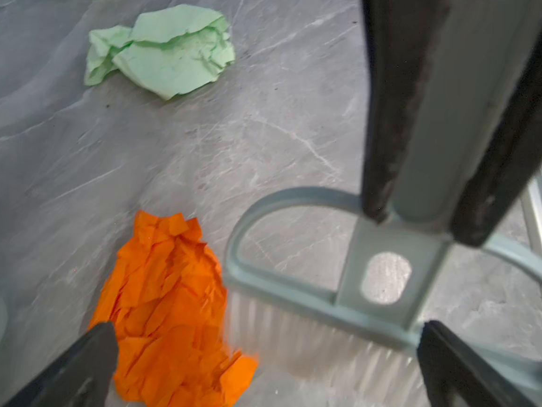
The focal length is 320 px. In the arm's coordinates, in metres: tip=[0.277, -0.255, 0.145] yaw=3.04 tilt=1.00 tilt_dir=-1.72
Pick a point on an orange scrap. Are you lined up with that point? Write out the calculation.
Orange scrap: at (162, 299)
Where the gripper would land if lowered vertically: (251, 351)
Error right in the image ≈ -0.057 m
Error up in the image ≈ 0.028 m
Image right, in the arm's axes = (cos(yaw), sin(yaw)) = (cos(3.04), sin(3.04)) = (-0.995, 0.101)
Image up, in the arm's axes = (-sin(yaw), cos(yaw)) = (-0.101, -0.995)
Move = error right · image right + error up · image up = -0.057 · (-0.995, 0.101) + 0.028 · (-0.101, -0.995) = (0.054, -0.034) m
Target = tip + move = (0.277, -0.255) + (0.054, -0.034) = (0.331, -0.289) m
Distance to move = √(0.054² + (-0.034)²) = 0.064 m
Lined up (within 0.02 m)? 0.064 ≥ 0.02, so no
